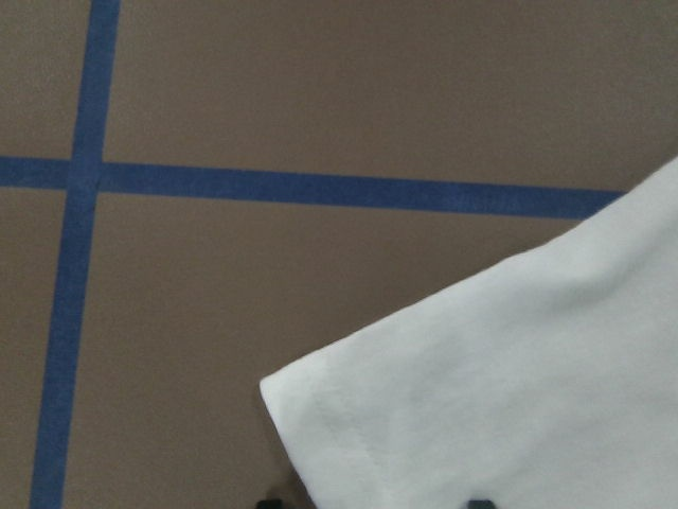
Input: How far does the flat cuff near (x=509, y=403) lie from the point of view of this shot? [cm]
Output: About 14.7 cm
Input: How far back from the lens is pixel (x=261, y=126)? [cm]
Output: About 15.9 cm
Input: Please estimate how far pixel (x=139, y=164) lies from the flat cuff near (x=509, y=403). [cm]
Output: About 13.7 cm
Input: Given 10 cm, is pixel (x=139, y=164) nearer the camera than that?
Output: Nope
